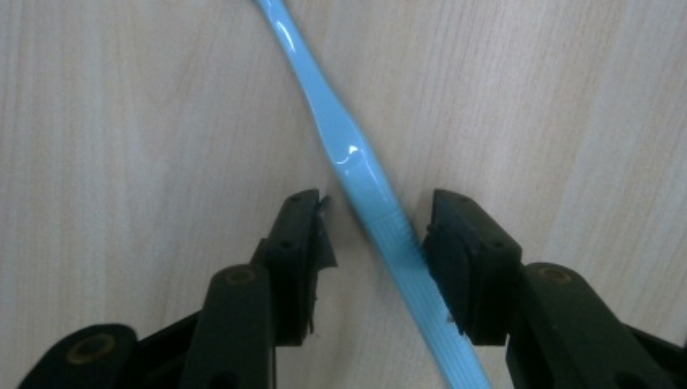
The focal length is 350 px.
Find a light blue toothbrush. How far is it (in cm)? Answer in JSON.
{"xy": [347, 146], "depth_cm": 10.8}
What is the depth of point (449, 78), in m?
0.10
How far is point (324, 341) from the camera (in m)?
0.13
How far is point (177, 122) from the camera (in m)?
0.11
